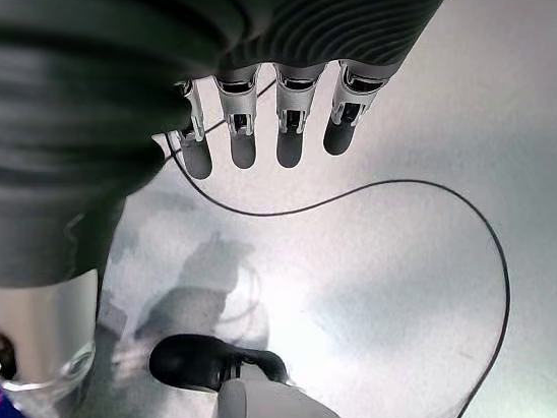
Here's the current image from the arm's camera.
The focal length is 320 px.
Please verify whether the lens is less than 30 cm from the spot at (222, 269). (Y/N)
N
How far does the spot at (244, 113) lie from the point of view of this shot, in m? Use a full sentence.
In this image, the depth of the spot at (244, 113) is roughly 0.145 m.
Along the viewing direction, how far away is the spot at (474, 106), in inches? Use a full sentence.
The spot at (474, 106) lies at roughly 25.0 in from the camera.
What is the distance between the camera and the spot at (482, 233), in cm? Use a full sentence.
The spot at (482, 233) is at a depth of 56.4 cm.
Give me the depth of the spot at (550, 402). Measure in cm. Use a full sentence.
The range from the camera to the spot at (550, 402) is 49.4 cm.
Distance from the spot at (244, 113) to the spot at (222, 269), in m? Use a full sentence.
Between the spot at (222, 269) and the spot at (244, 113), the distance is 0.378 m.
